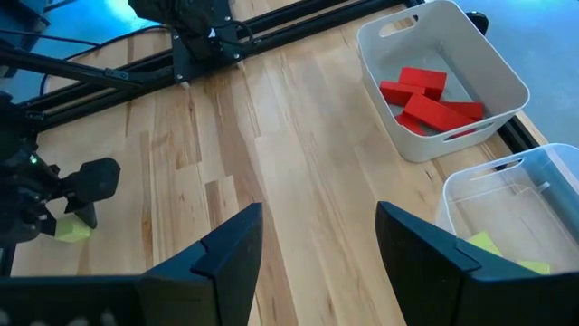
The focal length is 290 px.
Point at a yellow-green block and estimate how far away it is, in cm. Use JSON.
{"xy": [73, 231], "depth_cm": 41.2}
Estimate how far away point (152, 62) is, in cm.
55.0
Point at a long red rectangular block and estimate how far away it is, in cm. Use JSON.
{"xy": [425, 109], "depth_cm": 38.3}
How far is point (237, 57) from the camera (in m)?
0.505
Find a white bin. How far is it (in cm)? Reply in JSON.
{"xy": [443, 45], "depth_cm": 43.4}
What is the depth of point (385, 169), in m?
0.394
